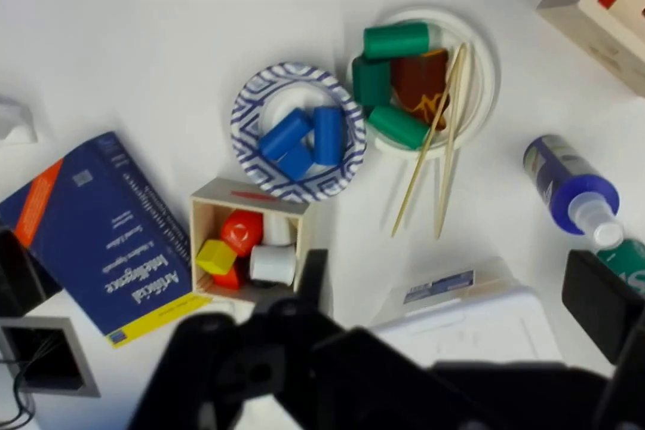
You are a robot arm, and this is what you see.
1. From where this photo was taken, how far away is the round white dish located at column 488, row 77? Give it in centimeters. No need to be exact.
approximately 45cm
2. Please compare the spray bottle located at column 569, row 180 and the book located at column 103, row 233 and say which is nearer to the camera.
the spray bottle
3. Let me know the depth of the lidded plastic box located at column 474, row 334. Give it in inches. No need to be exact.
approximately 17in
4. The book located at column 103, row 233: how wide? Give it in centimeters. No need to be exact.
approximately 24cm
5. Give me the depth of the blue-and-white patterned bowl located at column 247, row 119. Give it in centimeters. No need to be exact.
approximately 48cm
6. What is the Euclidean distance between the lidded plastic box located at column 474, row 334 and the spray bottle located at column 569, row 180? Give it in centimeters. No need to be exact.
approximately 18cm
